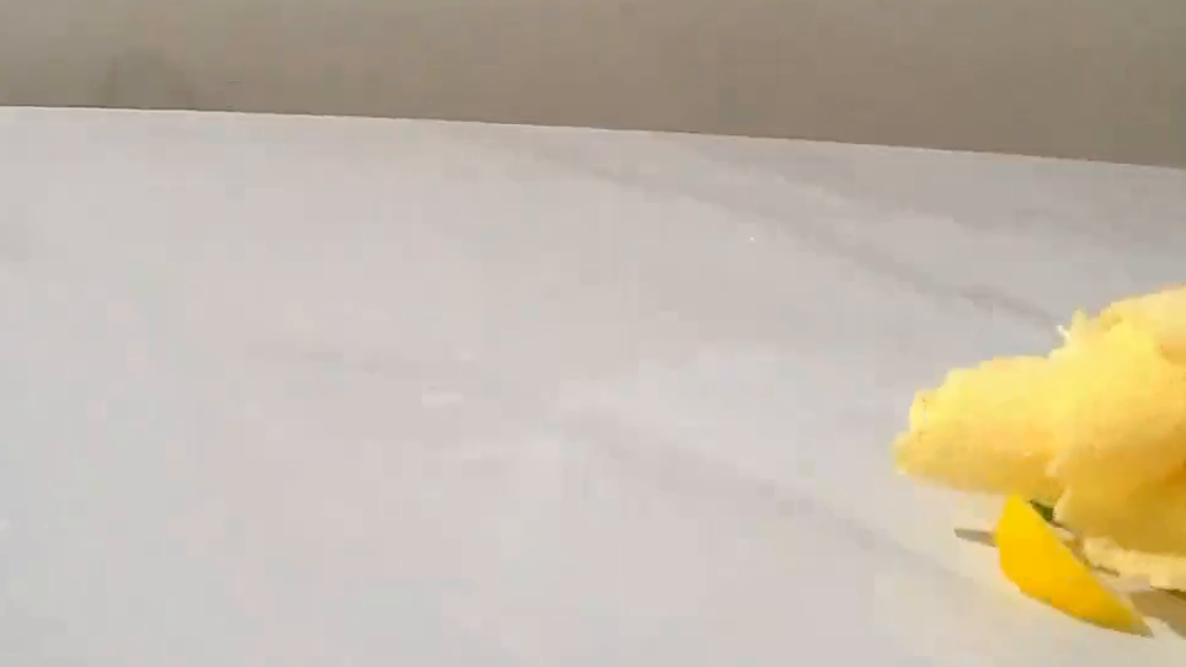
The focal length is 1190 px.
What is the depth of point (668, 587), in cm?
22.7
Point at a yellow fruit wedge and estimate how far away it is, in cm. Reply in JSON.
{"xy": [1046, 577], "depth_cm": 22.8}
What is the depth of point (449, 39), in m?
1.047
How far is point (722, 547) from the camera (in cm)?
24.5
